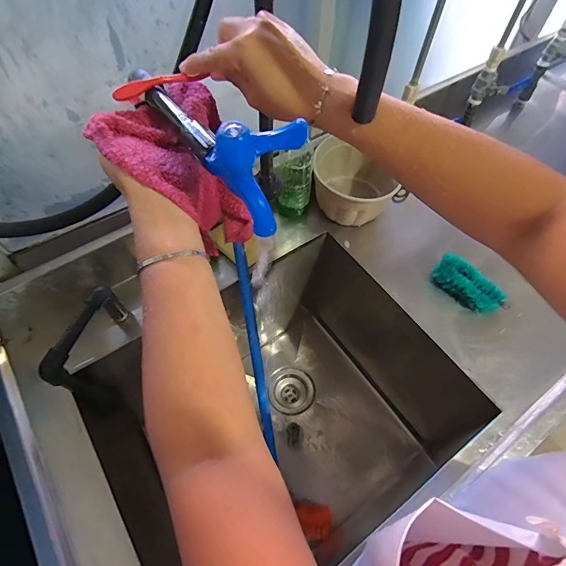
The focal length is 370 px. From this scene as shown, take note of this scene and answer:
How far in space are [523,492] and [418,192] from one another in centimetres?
25.4

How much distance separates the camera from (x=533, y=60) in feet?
3.310

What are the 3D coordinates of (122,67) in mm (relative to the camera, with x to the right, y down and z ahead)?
(-239, -322, 552)

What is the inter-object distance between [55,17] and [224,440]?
55.5 centimetres

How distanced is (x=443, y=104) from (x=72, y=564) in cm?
105.5

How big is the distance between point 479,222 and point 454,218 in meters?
0.023

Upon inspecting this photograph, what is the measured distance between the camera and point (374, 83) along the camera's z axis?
28.9cm

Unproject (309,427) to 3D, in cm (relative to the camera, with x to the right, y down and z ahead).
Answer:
(6.3, 34.5, 88.2)

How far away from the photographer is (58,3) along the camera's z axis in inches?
18.23

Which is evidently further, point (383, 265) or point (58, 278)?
point (383, 265)

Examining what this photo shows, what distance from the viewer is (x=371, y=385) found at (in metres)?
0.925

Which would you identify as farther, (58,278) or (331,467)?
(331,467)

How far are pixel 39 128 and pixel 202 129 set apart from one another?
1.246 feet

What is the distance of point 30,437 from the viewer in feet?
1.761

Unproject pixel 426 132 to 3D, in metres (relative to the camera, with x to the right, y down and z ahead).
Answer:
(0.121, -0.127, 0.312)

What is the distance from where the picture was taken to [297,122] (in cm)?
25.5

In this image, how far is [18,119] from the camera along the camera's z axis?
52.6cm

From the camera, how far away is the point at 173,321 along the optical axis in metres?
0.288

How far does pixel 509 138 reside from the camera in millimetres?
1001

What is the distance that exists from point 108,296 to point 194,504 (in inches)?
16.47

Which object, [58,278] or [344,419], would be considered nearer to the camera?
[58,278]

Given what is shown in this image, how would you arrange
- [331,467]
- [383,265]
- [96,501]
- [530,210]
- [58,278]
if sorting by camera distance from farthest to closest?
1. [331,467]
2. [383,265]
3. [58,278]
4. [96,501]
5. [530,210]

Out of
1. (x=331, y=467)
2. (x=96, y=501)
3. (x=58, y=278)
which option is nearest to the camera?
(x=96, y=501)
